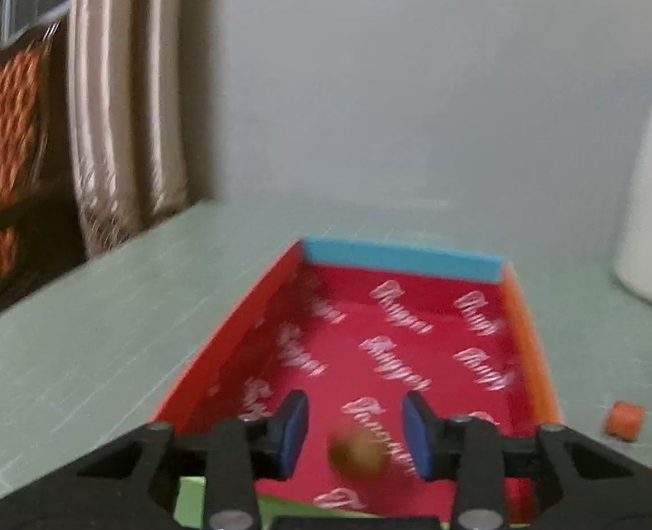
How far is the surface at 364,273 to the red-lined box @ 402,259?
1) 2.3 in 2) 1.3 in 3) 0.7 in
2)
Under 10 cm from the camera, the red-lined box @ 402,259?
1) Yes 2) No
2)
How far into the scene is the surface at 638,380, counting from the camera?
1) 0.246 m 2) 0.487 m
1)
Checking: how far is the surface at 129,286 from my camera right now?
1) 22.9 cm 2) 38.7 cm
2)
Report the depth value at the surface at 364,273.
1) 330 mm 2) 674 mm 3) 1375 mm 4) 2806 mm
1)
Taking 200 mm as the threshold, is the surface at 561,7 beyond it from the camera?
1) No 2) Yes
2)
